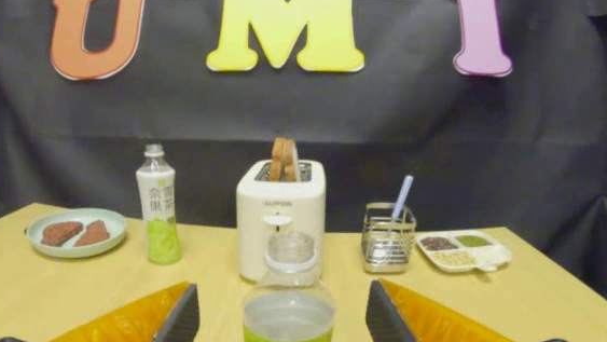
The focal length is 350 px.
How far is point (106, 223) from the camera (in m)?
0.622
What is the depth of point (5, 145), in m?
0.746
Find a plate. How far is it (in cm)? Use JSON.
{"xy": [85, 215], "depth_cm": 63.6}
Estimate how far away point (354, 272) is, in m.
0.531
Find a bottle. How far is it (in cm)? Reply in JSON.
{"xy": [286, 306], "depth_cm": 18.8}
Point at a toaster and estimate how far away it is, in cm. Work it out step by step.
Position in the image: (281, 206)
Edge pixels: (237, 220), (323, 220)
Span in the image = 323 - 237 = 86 px
True span: about 12.0 cm
Distance = focal length * true span / span in the image = 350 * 12.0 / 86 = 48.8 cm
